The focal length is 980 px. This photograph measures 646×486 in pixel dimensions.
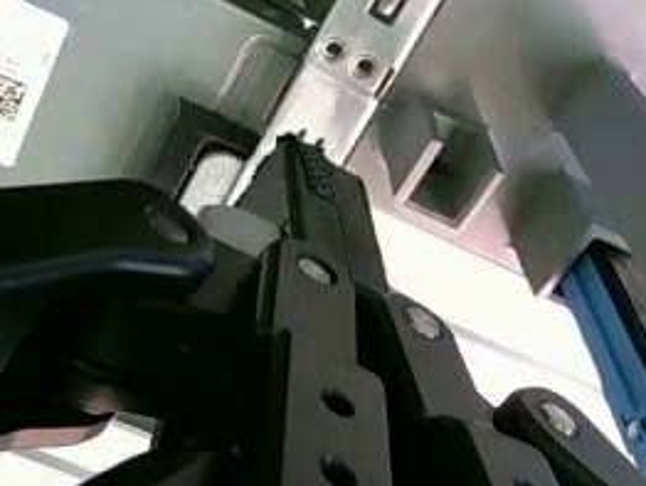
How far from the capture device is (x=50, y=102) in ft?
0.678

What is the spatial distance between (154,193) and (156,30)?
87 millimetres

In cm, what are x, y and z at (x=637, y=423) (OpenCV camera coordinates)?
(9.4, 5.5, 30.3)

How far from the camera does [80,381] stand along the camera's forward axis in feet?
0.356

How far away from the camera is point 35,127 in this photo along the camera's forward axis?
0.687 ft

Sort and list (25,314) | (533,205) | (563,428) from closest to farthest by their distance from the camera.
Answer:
(25,314) → (563,428) → (533,205)

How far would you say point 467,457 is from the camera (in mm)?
101

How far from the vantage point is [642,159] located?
1.037ft

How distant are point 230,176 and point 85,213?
3.75 inches

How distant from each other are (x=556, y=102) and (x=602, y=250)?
5.8 cm

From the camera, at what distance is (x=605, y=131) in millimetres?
345

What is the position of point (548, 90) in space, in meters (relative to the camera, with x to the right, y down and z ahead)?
(0.083, -0.057, 0.374)

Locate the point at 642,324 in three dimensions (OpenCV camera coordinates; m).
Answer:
(0.104, 0.027, 0.331)

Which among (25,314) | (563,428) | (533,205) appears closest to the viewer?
(25,314)

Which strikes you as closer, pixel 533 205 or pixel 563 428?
pixel 563 428

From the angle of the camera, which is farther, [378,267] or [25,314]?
[378,267]

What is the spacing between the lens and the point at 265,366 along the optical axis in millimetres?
101

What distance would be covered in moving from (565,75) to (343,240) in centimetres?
25.3

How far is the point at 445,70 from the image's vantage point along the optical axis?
369 millimetres

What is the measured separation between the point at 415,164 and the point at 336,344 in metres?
0.239

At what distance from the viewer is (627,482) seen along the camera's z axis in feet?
0.383

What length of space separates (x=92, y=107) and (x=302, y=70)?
0.048m
